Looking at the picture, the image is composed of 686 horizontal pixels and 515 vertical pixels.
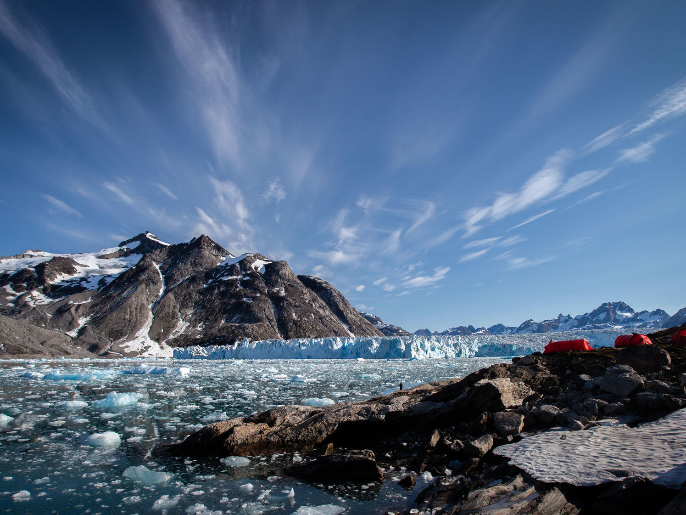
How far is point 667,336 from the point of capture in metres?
21.1

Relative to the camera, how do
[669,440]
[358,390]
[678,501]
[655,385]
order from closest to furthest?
[678,501]
[669,440]
[655,385]
[358,390]

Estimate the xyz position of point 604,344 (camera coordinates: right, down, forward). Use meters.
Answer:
(53.22, 17.98, 69.50)

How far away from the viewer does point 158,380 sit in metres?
28.0

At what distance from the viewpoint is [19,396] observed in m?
16.9

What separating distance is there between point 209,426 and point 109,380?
951 inches

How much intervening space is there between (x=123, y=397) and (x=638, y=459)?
17799 mm

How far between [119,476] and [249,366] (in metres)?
45.9

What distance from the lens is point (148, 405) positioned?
15301 millimetres

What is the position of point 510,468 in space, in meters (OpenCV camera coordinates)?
(2.90, 3.67, 5.91)

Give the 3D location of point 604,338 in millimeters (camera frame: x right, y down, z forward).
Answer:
(51129, 16138, 66889)

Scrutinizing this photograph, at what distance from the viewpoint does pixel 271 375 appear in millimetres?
31976

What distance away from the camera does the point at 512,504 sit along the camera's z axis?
177 inches

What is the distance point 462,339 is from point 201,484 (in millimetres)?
78932

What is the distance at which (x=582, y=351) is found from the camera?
14.0 m

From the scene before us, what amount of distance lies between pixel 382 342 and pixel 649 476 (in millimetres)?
76084

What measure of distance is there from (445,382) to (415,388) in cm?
185

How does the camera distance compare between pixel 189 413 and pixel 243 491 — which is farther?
pixel 189 413

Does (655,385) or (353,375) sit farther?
(353,375)

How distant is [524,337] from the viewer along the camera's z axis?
7678 centimetres

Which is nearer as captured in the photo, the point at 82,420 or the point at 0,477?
the point at 0,477

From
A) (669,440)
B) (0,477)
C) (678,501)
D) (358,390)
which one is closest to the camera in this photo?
(678,501)

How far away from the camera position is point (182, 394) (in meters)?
18.8
